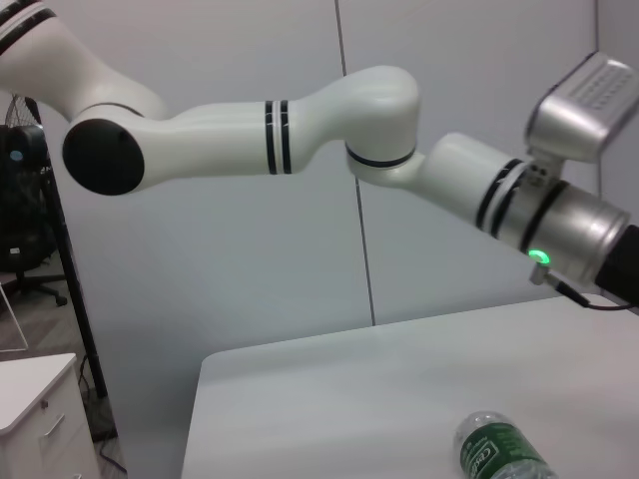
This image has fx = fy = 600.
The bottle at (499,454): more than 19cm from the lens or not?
yes
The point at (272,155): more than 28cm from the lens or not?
yes
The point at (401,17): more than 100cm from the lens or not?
no
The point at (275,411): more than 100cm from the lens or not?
no
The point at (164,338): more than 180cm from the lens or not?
no
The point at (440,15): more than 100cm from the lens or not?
no
